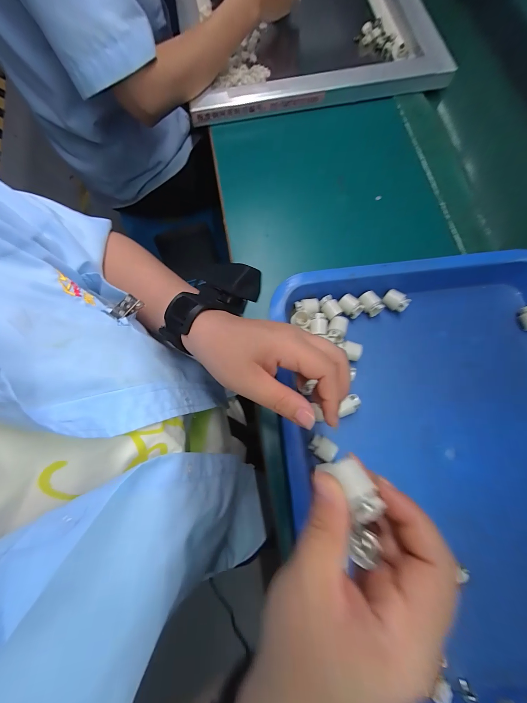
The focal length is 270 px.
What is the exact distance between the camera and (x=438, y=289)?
35.4cm

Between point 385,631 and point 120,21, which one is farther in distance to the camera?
point 120,21

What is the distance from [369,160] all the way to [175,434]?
56.5 cm

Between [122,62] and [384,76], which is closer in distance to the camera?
[122,62]

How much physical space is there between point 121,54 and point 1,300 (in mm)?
389

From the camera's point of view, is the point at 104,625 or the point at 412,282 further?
the point at 412,282

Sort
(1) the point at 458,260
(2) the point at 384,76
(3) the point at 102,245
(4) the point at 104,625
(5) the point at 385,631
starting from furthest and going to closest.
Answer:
(2) the point at 384,76 → (1) the point at 458,260 → (3) the point at 102,245 → (4) the point at 104,625 → (5) the point at 385,631

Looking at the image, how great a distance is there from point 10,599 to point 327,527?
0.14 meters

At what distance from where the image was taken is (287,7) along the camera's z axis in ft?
1.42

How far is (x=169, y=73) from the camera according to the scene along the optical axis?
37.9cm

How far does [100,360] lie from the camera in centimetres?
18.2

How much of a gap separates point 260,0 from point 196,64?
0.15 m

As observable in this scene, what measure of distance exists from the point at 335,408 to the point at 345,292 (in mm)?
187

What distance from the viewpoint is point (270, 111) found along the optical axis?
43.4 cm

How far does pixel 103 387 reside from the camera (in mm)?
180

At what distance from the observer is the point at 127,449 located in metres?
0.19

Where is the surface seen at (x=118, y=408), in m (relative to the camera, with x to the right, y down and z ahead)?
(-0.097, 0.038, 0.182)

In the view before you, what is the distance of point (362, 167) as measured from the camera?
1.684ft

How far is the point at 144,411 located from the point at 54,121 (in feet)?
2.00

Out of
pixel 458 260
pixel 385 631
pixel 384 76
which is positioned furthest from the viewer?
pixel 384 76

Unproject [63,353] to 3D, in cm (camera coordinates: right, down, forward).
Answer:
(-12.3, 0.1, 16.7)

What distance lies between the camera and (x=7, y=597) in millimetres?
116

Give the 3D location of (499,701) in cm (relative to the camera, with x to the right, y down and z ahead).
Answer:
(19.8, 29.5, 23.9)
